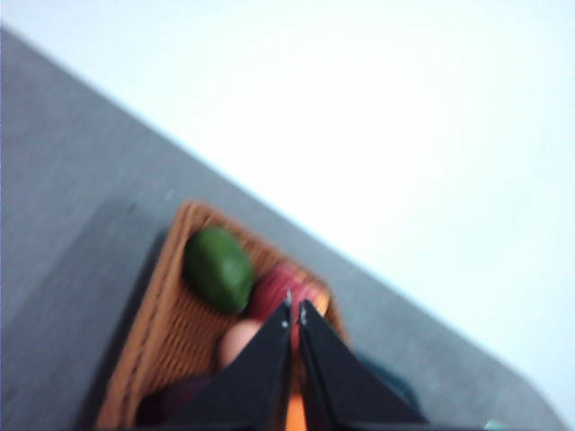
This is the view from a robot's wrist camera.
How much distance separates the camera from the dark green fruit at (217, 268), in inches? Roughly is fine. 14
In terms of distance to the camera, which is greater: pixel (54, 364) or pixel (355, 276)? pixel (355, 276)
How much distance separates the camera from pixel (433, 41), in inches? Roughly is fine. 26
